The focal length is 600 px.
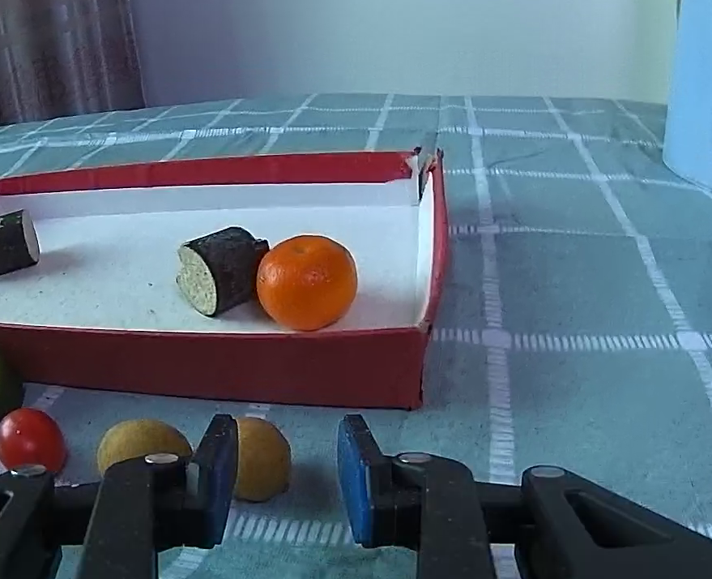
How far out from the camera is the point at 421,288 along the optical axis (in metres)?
0.279

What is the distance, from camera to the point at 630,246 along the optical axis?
320 millimetres

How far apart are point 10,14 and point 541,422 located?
1.232 metres

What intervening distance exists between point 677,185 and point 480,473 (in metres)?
0.329

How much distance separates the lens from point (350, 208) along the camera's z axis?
14.64 inches

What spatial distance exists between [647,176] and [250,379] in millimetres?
357

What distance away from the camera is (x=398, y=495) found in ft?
0.312

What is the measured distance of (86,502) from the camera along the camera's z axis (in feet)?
0.272

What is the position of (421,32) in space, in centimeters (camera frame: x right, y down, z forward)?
(13.6, -49.8, 110.1)

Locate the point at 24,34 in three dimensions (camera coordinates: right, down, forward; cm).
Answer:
(-66.5, -52.8, 102.5)

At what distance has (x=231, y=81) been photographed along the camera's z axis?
4.300 feet

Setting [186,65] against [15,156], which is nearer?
[15,156]

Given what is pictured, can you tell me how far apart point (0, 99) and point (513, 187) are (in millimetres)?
1091

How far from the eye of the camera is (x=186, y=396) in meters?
0.224

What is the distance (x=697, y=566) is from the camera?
60mm

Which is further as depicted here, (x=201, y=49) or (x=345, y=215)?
(x=201, y=49)

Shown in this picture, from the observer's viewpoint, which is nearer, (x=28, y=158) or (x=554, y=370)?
(x=554, y=370)

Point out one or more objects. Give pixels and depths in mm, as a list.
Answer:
- red box lid (164, 366): 215 mm
- cherry tomato (31, 440): 180 mm
- green checked tablecloth (658, 362): 229 mm
